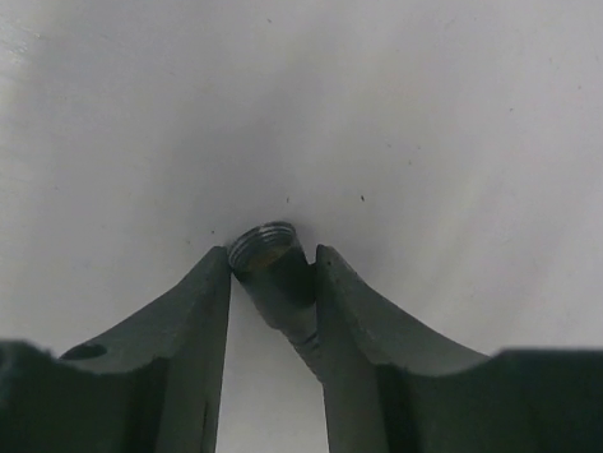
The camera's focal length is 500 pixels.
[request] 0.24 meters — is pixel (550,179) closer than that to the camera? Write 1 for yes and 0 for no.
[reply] 1
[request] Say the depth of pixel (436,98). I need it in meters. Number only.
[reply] 0.159
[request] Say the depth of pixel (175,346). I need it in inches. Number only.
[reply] 3.1
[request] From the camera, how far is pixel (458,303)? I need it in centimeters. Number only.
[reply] 19.2
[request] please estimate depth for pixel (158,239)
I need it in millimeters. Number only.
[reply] 141
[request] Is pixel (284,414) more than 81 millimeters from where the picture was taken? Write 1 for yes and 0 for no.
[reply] 1
